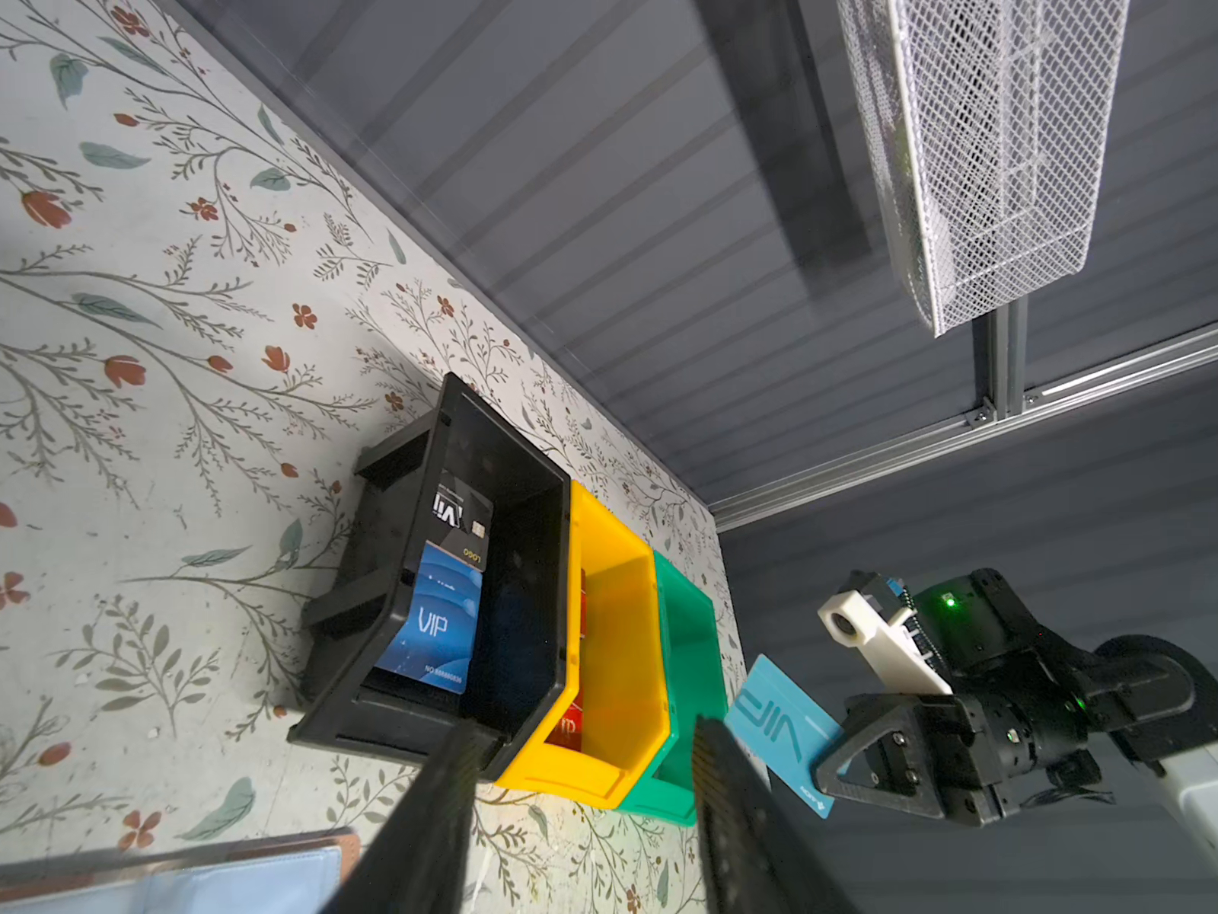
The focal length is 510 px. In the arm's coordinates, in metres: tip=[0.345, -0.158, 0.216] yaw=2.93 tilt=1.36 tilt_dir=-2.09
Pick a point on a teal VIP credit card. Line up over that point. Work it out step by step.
Teal VIP credit card: pixel (776, 731)
Going straight down, the gripper lands at: (127, 844)
Error right in the picture: about 0.285 m
Error up in the picture: about 0.073 m
Picture right, in the arm's axes = (cos(yaw), sin(yaw)) = (cos(2.93), sin(2.93)) = (-0.978, 0.210)
Picture up, in the arm's axes = (-sin(yaw), cos(yaw)) = (-0.210, -0.978)
Move = error right * picture right + error up * picture up = 0.285 * (-0.978, 0.210) + 0.073 * (-0.210, -0.978) = (-0.294, -0.012) m
Goal = tip + move = (0.345, -0.158) + (-0.294, -0.012) = (0.051, -0.170) m
Distance to move = sqrt((-0.294)^2 + (-0.012)^2) = 0.294 m
Lined up before moving (within 0.02 m)? 0.294 >= 0.02, so no
